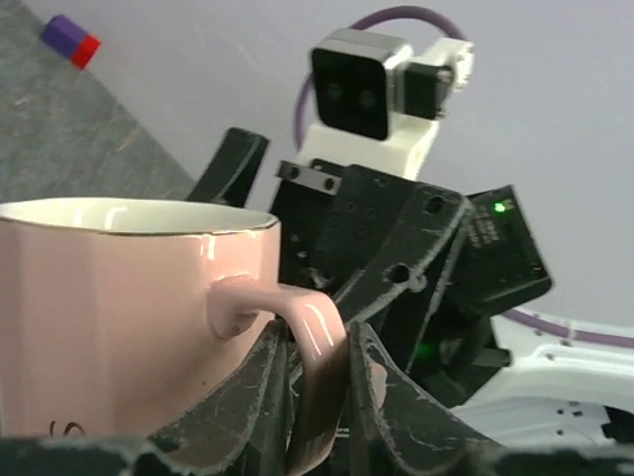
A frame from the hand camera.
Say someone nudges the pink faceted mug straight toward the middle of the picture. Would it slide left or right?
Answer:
Right
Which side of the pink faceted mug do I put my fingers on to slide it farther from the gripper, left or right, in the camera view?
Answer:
Right
